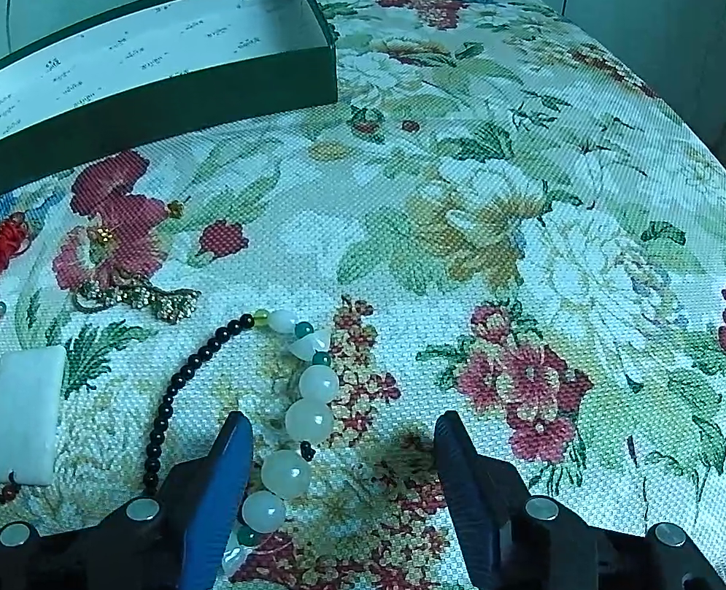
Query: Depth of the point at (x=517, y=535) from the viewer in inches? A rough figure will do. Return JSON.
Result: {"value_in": 3}
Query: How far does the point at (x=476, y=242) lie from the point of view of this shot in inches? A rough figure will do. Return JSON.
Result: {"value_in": 7}
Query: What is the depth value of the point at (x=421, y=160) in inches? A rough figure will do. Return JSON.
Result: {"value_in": 8}
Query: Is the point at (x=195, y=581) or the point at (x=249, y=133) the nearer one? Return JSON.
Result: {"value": "point at (x=195, y=581)"}
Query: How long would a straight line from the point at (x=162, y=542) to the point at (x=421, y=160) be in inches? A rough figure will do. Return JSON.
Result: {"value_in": 7}
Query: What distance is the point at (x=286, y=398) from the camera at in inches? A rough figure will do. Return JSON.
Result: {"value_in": 5}
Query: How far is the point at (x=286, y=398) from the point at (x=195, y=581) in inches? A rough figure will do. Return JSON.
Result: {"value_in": 3}
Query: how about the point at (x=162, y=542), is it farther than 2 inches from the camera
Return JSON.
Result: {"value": true}
